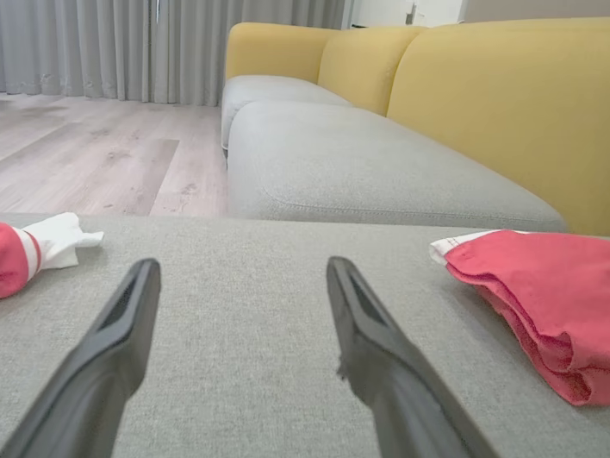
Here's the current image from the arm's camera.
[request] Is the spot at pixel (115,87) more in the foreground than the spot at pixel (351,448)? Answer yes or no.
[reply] no
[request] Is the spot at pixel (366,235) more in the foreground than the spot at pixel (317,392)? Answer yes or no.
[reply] no
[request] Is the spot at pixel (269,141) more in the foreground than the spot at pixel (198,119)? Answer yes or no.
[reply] yes
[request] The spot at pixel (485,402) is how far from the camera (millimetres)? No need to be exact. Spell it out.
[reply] two hundred fifty-seven millimetres
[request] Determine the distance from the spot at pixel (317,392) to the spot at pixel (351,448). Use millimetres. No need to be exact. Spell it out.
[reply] thirty-six millimetres
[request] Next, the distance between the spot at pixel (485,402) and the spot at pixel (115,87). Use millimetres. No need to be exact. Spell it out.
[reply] three thousand seven hundred sixty-seven millimetres
